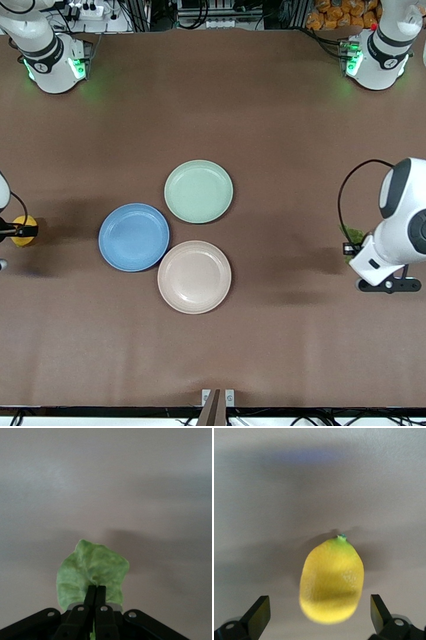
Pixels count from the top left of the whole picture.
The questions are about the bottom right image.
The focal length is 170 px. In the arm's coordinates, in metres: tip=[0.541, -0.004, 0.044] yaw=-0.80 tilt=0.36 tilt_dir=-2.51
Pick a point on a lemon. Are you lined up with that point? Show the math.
Lemon: at (332, 580)
Going straight down, the gripper lands at: (320, 597)
Error right in the image ~ 0.012 m
Error up in the image ~ 0.025 m
Image right, in the arm's axes = (cos(yaw), sin(yaw)) = (cos(-0.80), sin(-0.80)) = (0.697, -0.717)
Image up, in the arm's axes = (-sin(yaw), cos(yaw)) = (0.717, 0.697)
Move = error right * image right + error up * image up = 0.012 * (0.697, -0.717) + 0.025 * (0.717, 0.697) = (0.026, 0.009) m
Goal = tip + move = (0.541, -0.004) + (0.026, 0.009) = (0.567, 0.005) m
Distance to move = sqrt(0.026**2 + 0.009**2) = 0.028 m
Lined up (within 0.02 m)? 0.028 >= 0.02, so no
